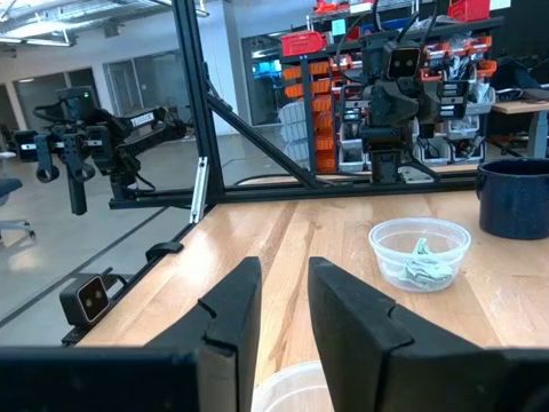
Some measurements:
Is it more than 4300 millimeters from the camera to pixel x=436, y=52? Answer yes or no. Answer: No
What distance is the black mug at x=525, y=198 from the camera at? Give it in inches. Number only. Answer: 19.1
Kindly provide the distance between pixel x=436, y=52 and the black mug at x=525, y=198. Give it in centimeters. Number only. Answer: 193.4
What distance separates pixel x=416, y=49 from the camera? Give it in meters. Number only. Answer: 0.551
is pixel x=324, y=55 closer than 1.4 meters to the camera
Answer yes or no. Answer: No
